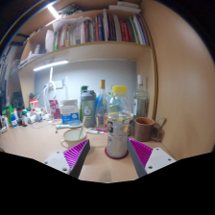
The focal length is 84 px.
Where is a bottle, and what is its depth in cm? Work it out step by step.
Pixel: (118, 123)
Opposite edges: (108, 121), (130, 122)
Apparent size = sqrt((130 - 108)^2 + (122 - 121)^2) = 22 px
Real size: about 6.0 cm
Distance from the camera = focal length * real size / apparent size = 84 * 6.0 / 22 = 22.9 cm
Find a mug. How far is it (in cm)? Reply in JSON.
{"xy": [144, 129], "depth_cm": 32.4}
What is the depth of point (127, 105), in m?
0.206
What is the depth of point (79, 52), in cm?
39.8
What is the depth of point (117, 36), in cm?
32.1
